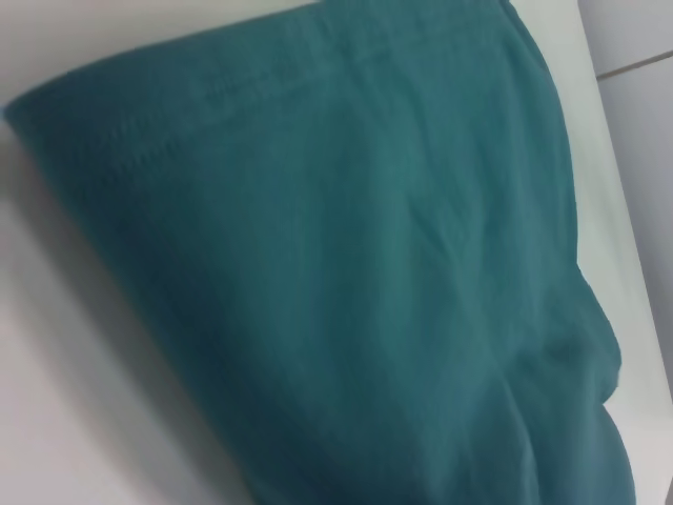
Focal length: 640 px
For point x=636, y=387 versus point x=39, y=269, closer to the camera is point x=39, y=269.
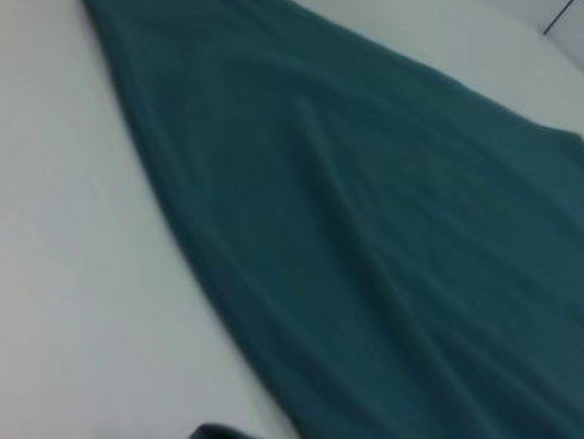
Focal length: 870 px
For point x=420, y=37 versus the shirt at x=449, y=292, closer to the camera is the shirt at x=449, y=292.
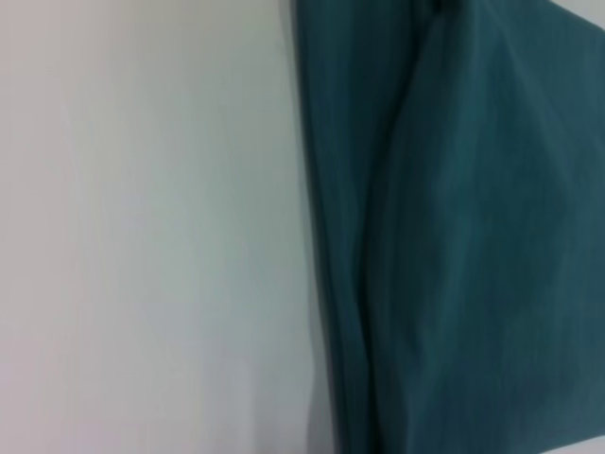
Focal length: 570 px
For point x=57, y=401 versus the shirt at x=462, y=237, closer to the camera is point x=57, y=401.
